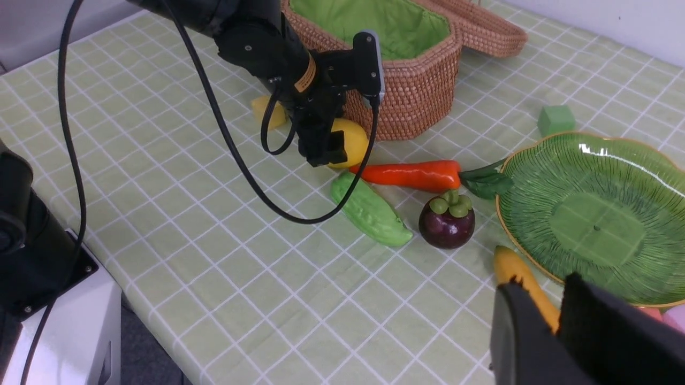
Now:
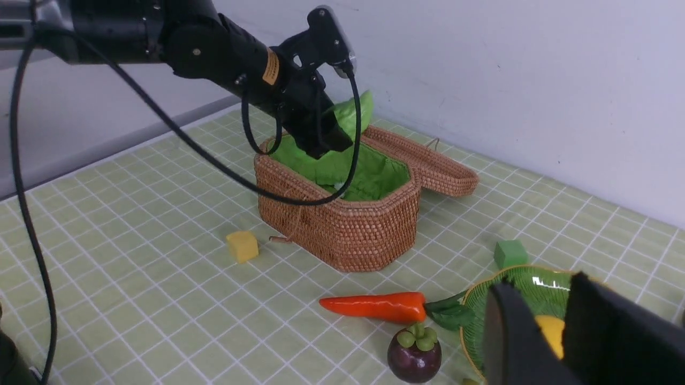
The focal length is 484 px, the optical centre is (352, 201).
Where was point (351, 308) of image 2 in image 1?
[382, 176]
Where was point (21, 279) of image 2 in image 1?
[50, 144]
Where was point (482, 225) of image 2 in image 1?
[527, 90]
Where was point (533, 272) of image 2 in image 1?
[580, 139]
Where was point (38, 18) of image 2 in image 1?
moved
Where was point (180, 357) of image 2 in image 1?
[212, 221]
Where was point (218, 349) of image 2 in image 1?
[249, 214]
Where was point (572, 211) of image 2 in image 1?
[629, 74]
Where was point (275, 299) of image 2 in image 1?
[304, 166]
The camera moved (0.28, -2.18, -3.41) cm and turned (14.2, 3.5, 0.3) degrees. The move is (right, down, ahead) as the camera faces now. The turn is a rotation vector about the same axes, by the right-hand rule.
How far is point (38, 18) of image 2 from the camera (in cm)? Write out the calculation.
In image 1: it moved, so can't triangulate
Depth by eye ≈ 36.4 cm
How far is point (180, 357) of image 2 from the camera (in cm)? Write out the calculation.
In image 1: (212, 221)
Lens distortion: small
Without the rotation = (212, 221) rotated by (-14.2, -3.5, -0.3) degrees = (173, 348)
Shift in y = 348 - 357 = -9 px, too small to triangulate
Depth by eye ≈ 61.4 cm
